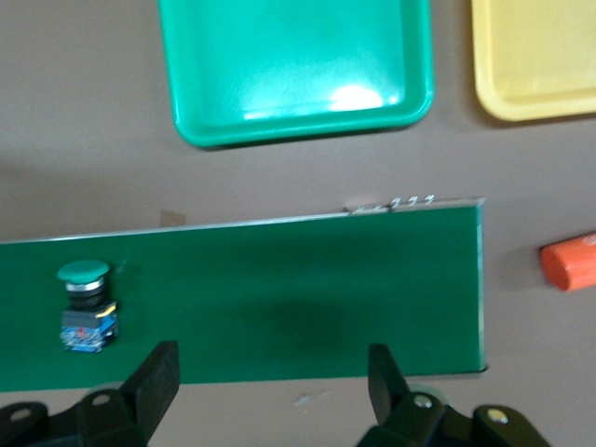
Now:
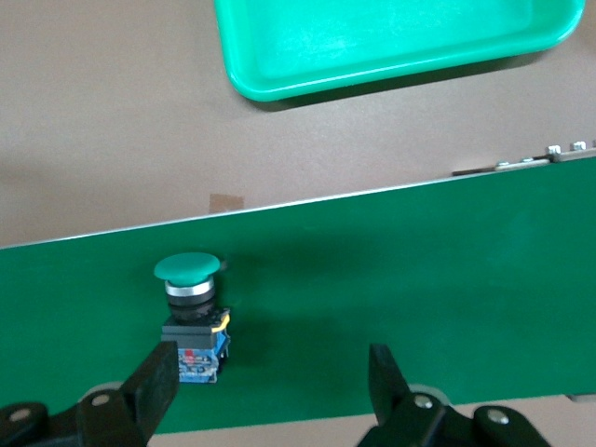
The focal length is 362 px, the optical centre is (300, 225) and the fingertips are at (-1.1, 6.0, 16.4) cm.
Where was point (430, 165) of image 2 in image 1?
[328, 200]
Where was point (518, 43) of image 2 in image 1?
[388, 118]
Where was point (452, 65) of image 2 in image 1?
[339, 131]
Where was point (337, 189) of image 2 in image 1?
[257, 213]
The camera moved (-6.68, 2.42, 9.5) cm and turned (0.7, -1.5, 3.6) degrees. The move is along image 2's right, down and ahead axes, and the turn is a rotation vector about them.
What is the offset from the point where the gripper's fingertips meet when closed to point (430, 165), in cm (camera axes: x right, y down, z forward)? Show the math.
Match in image 1: (328, 200)
Lens distortion: small
Without the rotation = (328, 200) rotated by (-0.7, 1.5, -3.6) degrees = (336, 202)
Parallax in x = 336 − 430 = -94 px
Pixels from centre = 336 − 300 = 36 px
Depth = (focal length × move right − pixels from centre × move ahead) / parallax = (362 × (-6.68) − 36 × 9.5) / (-94) = (-2418.16 − 342) / (-94) = -2760.16 / (-94) = 29.4 cm
Right of the camera = (x − centre x) × depth / focal length = (430 − 300) × 29.4 / 362 = 10.6 cm
Down from the camera = (y − centre y) × depth / focal length = (165 − 225) × 29.4 / 362 = -4.9 cm
Offset = (right, down, depth) − fingertips = (10.6, -4.9, 29.4) − (-1.1, 6.0, 16.4) = (11.7, -10.9, 13.0) cm
Is that point where the fingertips would close? no
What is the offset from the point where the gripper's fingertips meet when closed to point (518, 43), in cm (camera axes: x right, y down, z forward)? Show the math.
Match in image 1: (388, 118)
Lens distortion: small
Without the rotation = (388, 118) rotated by (-0.7, 1.5, -3.6) degrees = (391, 116)
Parallax in x = 391 − 518 = -127 px
Pixels from centre = 391 − 300 = 91 px
Depth = (focal length × move right − pixels from centre × move ahead) / parallax = (362 × (-6.68) − 91 × 9.5) / (-127) = (-2418.16 − 864.5) / (-127) = -3282.66 / (-127) = 25.8 cm
Right of the camera ≈ 15.7 cm
Down from the camera ≈ -13.1 cm
Offset = (right, down, depth) − fingertips = (15.7, -13.1, 25.8) − (-1.1, 6.0, 16.4) = (16.8, -19.1, 9.4) cm
Is that point where the fingertips would close? no
